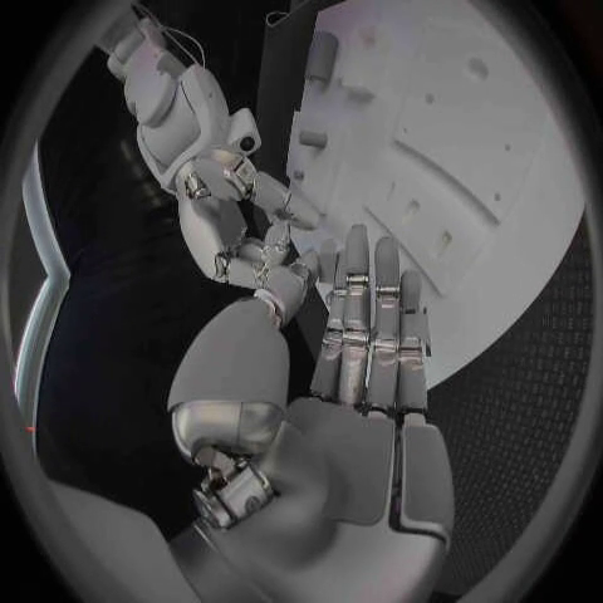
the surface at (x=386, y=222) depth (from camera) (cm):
15.1
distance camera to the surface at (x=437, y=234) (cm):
10.8
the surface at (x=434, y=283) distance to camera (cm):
11.9
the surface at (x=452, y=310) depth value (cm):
11.2
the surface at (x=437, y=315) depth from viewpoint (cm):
12.6
